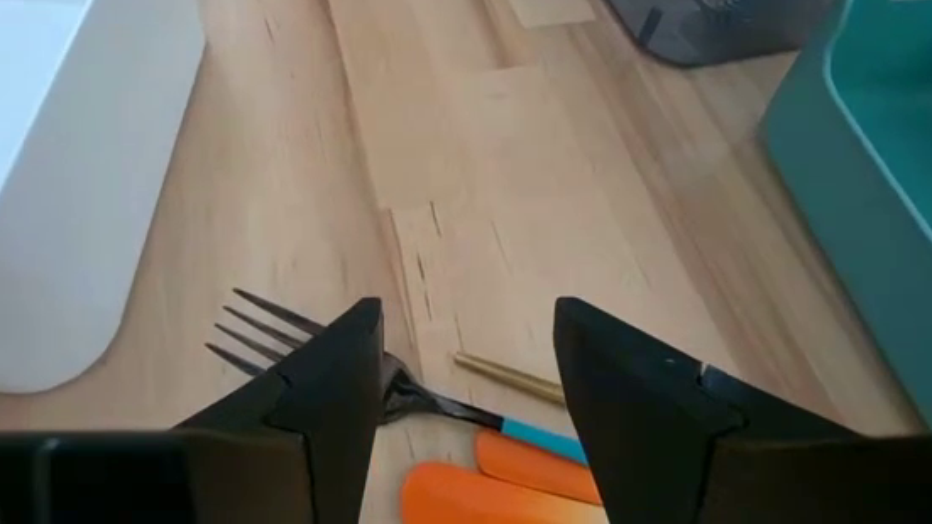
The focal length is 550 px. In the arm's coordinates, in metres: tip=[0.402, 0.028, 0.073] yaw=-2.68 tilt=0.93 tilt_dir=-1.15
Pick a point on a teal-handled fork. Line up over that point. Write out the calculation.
Teal-handled fork: at (403, 396)
Where the gripper would land: (447, 413)
Gap right in the picture ≈ -0.013 m
Gap up in the picture ≈ 0.004 m
Picture right, in the arm's axes = (cos(yaw), sin(yaw)) = (cos(-2.68), sin(-2.68)) = (-0.895, -0.445)
Picture up, in the arm's axes = (-sin(yaw), cos(yaw)) = (0.445, -0.895)
Move = gap right × picture right + gap up × picture up = -0.013 × (-0.895, -0.445) + 0.004 × (0.445, -0.895) = (0.013, 0.002) m
New position = tip + move = (0.402, 0.028) + (0.013, 0.002) = (0.415, 0.030) m
Distance to move = √(0.013² + 0.002²) = 0.013 m
Lined up already (within 0.02 m)? 0.013 < 0.02, so yes
